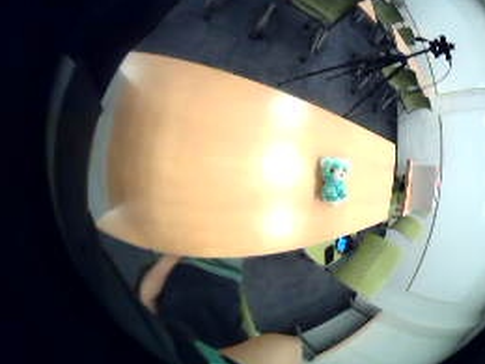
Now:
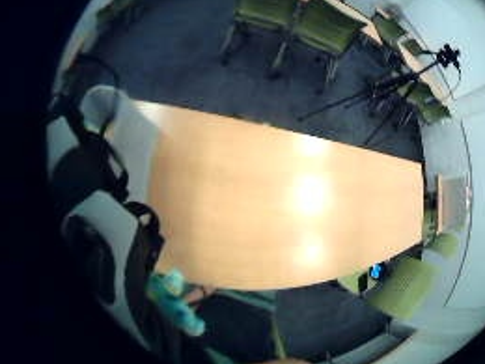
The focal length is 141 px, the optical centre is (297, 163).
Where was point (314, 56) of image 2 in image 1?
[303, 23]
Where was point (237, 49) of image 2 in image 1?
[222, 5]
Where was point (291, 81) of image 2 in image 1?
[275, 45]
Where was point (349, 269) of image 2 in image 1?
[316, 240]
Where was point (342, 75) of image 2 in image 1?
[329, 47]
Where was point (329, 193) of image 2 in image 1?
[301, 157]
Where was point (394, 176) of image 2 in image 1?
[369, 151]
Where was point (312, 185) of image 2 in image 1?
[284, 147]
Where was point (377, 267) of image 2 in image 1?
[343, 240]
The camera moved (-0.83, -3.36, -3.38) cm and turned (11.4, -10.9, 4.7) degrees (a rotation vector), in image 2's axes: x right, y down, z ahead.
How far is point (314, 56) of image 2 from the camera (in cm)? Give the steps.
Match in image 1: (303, 23)
Lens distortion: too large to triangulate
Estimated depth ≈ 152.9 cm
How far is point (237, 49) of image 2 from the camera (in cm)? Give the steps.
Match in image 1: (222, 5)
Lens distortion: too large to triangulate
Estimated depth ≈ 118.6 cm
